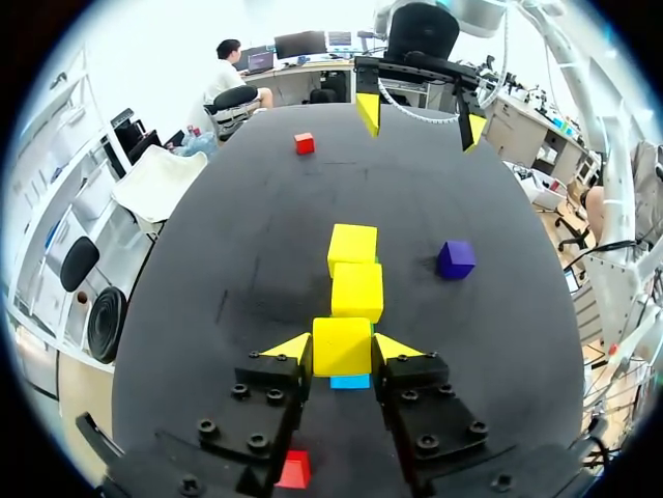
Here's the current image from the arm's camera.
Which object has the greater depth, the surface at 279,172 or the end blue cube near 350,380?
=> surface at 279,172
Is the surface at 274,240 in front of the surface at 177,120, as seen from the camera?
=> Yes.
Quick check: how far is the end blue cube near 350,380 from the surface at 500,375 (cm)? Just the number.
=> 16.6
